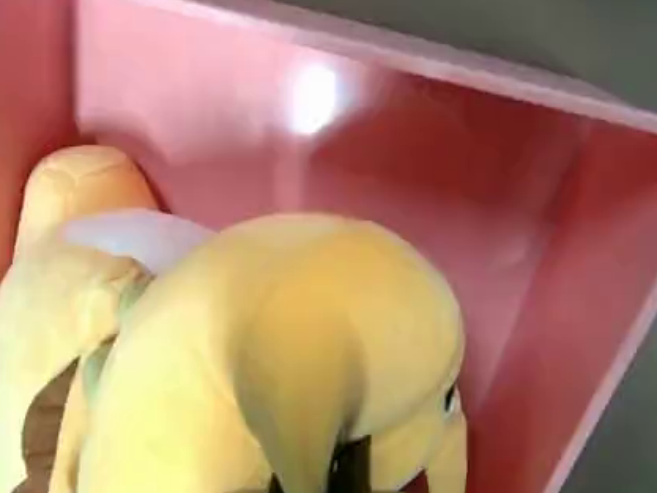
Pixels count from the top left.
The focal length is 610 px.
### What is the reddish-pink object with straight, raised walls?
It is an open box or bin.

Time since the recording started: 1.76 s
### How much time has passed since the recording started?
1.76 seconds have passed since the recording started.

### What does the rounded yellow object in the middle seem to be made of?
It seems to be made of soft, stuffed fabric.

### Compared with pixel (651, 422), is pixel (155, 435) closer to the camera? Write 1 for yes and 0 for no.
1

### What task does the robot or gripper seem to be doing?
Handling soft toys in a box

